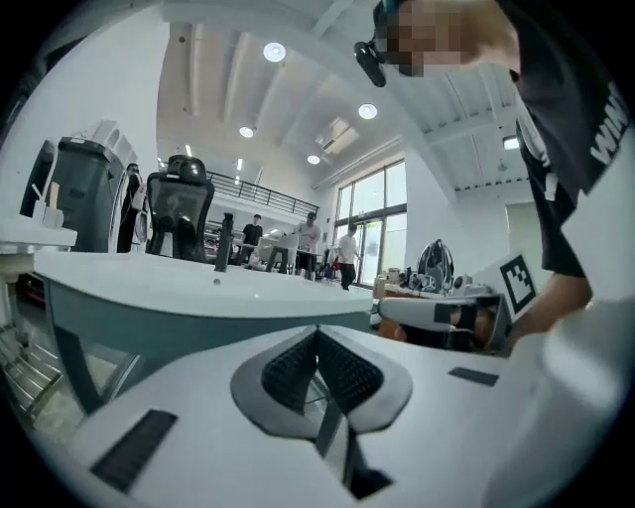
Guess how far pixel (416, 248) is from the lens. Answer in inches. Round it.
128 in
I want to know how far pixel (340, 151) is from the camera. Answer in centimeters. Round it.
519 cm
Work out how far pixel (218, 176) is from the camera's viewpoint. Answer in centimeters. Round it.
500 cm
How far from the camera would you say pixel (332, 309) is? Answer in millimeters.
278 mm
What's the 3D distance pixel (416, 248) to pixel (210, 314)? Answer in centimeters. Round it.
402 cm
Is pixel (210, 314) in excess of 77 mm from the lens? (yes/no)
yes
